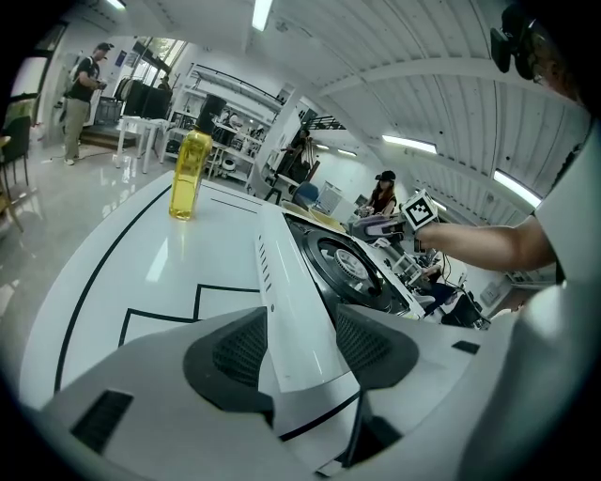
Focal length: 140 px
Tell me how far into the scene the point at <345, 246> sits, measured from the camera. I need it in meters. around 0.219 m
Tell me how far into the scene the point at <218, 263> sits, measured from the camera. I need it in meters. around 0.197 m
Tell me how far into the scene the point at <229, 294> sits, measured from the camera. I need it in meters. around 0.169 m
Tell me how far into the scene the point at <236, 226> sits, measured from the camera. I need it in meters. around 0.292 m
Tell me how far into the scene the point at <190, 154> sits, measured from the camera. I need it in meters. around 0.160 m
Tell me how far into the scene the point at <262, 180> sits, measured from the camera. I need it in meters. around 1.456 m
